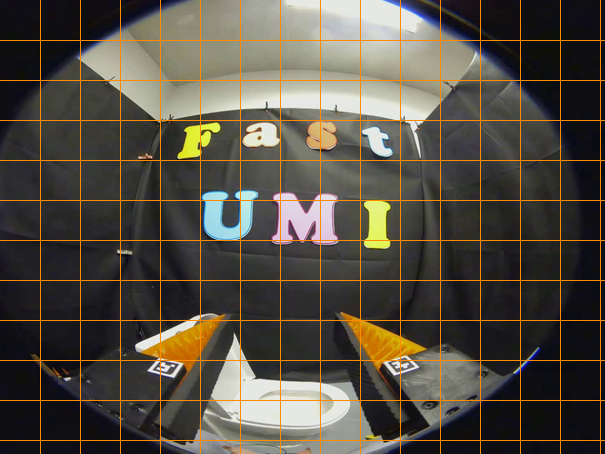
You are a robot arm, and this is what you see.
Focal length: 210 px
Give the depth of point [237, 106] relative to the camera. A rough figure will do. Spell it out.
one hundred fifty-six centimetres
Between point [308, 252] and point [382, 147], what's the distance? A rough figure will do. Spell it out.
one hundred twenty centimetres
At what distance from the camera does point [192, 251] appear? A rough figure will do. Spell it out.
one hundred three centimetres
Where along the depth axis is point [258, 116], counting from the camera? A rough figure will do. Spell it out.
one hundred fifty centimetres
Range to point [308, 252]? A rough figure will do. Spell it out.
one hundred ten centimetres
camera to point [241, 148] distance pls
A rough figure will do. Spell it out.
one hundred thirty-seven centimetres
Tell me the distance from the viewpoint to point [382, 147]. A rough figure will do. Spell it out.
one hundred fifty-two centimetres
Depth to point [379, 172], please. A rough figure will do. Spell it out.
one hundred thirty-nine centimetres
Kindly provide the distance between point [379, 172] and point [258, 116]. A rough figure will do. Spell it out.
one hundred eleven centimetres
